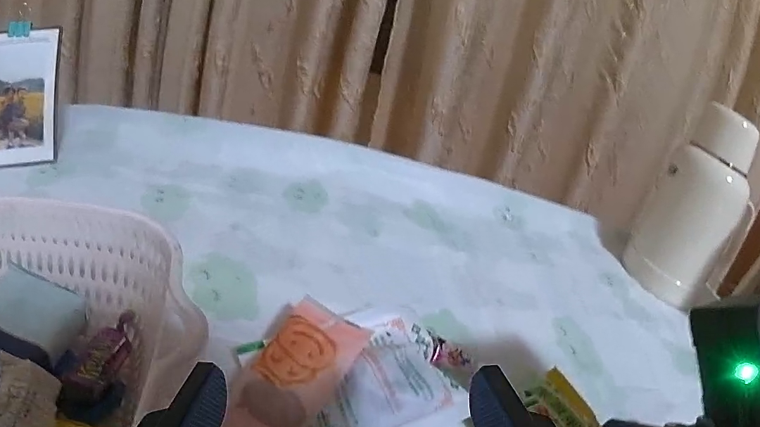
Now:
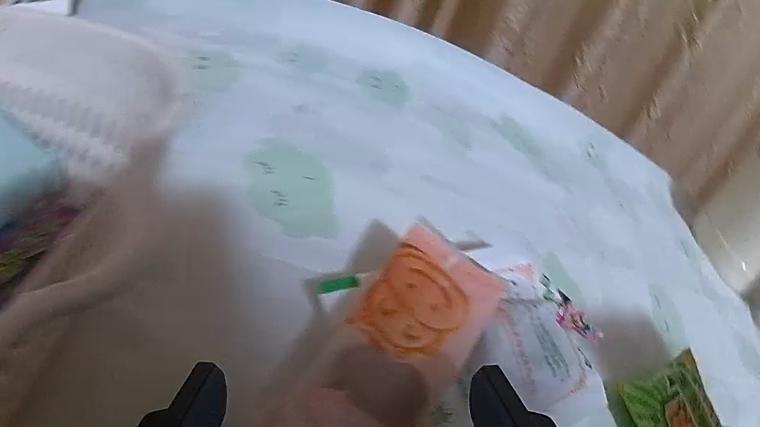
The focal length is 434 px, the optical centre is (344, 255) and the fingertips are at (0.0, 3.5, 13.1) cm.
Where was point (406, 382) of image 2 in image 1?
[289, 403]
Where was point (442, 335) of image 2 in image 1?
[315, 371]
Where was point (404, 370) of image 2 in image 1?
[288, 395]
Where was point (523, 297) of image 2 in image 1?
[395, 343]
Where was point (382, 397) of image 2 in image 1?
[273, 413]
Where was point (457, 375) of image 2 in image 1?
[331, 398]
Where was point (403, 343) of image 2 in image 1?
[287, 378]
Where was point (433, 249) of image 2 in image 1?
[314, 316]
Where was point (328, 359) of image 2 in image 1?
[238, 391]
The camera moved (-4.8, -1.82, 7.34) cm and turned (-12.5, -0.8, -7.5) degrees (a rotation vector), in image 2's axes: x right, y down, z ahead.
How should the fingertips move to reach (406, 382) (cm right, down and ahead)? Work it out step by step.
Same point in image 1: (289, 403)
Lens distortion: small
Without the rotation = (289, 403) rotated by (12.5, 0.8, 7.5) degrees = (286, 296)
Shift in x = 286 - 406 = -120 px
Pixels from centre = 286 - 344 = -58 px
Depth = (focal length × move right - pixels from centre × move ahead) / shift = (434 × (-4.8) - (-58) × 7.34) / (-120) = (-2083.2 - (-425.72)) / (-120) = -1657.48 / (-120) = 13.8 cm
Right of the camera ≈ 2.0 cm
Down from the camera ≈ 4.2 cm
Offset = (right, down, depth) - fingertips = (2.0, 4.2, 13.8) - (0.0, 3.5, 13.1) = (2.0, 0.7, 0.7) cm
Is that point where the fingertips would close? maybe
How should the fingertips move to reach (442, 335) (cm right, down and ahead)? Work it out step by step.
Same point in image 1: (315, 371)
Lens distortion: small
Without the rotation = (315, 371) rotated by (12.5, 0.8, 7.5) degrees = (314, 270)
Shift in x = 314 - 442 = -128 px
Pixels from centre = 314 - 344 = -30 px
Depth = (focal length × move right - pixels from centre × move ahead) / shift = (434 × (-4.8) - (-30) × 7.34) / (-128) = (-2083.2 - (-220.2)) / (-128) = -1863 / (-128) = 14.6 cm
Right of the camera = (x - centre x) × depth / focal length = (442 - 344) × 14.6 / 434 = 3.3 cm
Down from the camera = (y - centre y) × depth / focal length = (335 - 255) × 14.6 / 434 = 2.7 cm
Offset = (right, down, depth) - fingertips = (3.3, 2.7, 14.6) - (0.0, 3.5, 13.1) = (3.3, -0.8, 1.5) cm
Is that point where the fingertips would close? no
